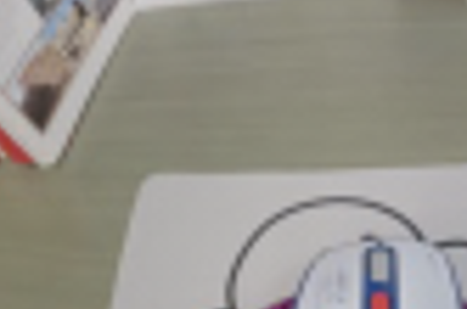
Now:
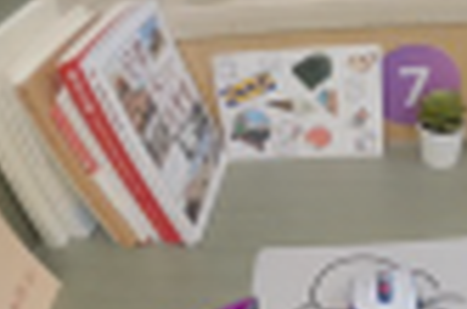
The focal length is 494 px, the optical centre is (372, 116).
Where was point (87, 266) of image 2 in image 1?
out of view
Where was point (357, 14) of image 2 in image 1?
out of view
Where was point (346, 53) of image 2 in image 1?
out of view
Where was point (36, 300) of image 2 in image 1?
out of view
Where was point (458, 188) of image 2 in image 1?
out of view
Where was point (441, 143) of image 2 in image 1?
out of view
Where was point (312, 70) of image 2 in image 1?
out of view
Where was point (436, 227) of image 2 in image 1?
out of view
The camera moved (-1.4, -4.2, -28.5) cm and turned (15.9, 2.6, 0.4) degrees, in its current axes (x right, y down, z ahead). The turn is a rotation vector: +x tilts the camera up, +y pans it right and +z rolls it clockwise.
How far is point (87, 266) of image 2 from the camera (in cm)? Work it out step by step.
In image 1: out of view, so can't triangulate
Depth ≈ 48.7 cm
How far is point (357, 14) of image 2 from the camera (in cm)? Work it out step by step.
In image 1: out of view, so can't triangulate
Depth ≈ 57.2 cm
